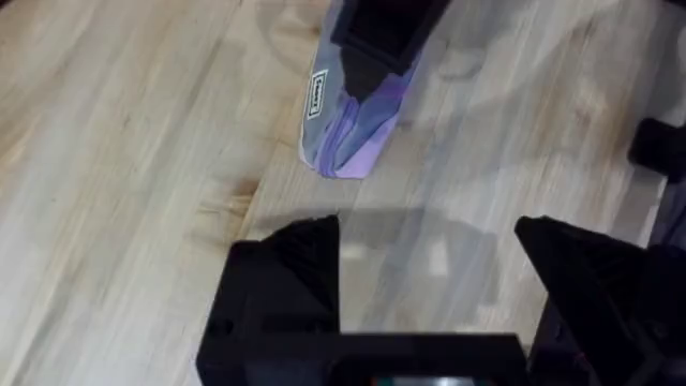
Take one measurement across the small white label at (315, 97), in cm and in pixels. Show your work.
Actual size ≈ 3.9 cm
Edges: (313, 117), (319, 71)
Size in pixels = √((319 - 313)² + (117 - 71)²) = 46 px
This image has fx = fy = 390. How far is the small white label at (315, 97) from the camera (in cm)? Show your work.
Distance = focal length · actual size / size in pixels = 390 · 3.9 / 46 = 33.1 cm
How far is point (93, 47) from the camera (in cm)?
39.4
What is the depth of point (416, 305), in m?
0.358
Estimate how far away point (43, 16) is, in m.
0.400
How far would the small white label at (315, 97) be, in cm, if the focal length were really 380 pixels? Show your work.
Distance = focal length · actual size / size in pixels = 380 · 3.9 / 46 = 32.2 cm
